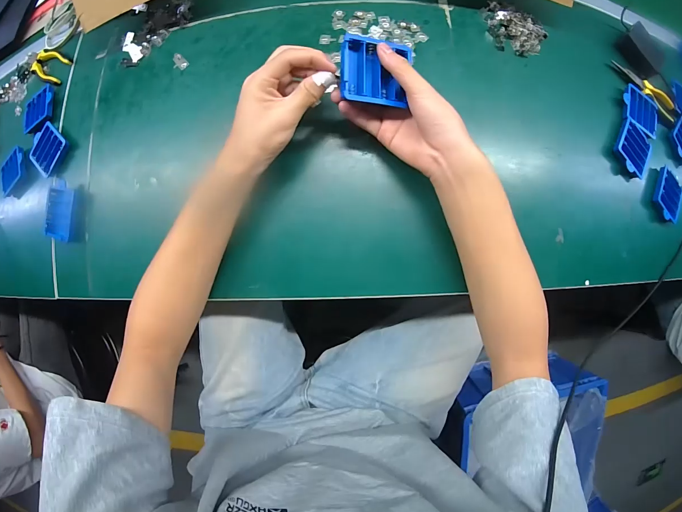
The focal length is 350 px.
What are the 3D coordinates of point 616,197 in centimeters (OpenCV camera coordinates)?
(37.5, -8.4, 35.9)

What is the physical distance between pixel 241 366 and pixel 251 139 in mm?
328

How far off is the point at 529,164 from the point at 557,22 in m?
0.244

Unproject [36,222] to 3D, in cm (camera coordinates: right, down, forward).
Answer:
(-46.4, -5.7, 37.4)

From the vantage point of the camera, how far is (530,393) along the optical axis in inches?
10.95

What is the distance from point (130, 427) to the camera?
211 mm

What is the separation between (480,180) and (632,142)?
0.976 ft

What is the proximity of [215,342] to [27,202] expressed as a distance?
0.394 metres

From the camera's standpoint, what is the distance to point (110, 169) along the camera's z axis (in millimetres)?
374

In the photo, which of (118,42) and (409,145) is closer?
(409,145)

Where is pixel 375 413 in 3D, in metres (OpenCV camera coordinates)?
(0.049, 0.221, 0.452)

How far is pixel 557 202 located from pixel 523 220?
0.058 meters

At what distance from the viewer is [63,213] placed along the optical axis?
35.8 centimetres

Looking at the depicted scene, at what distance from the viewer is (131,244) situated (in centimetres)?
37.7

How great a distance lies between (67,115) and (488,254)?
0.593 m

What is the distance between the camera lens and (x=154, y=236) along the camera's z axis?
1.233ft

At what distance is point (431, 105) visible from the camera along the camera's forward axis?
0.276 m

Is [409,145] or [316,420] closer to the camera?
[409,145]

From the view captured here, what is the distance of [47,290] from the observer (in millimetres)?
374

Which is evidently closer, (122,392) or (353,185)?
(122,392)

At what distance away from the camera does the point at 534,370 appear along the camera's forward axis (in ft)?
0.975
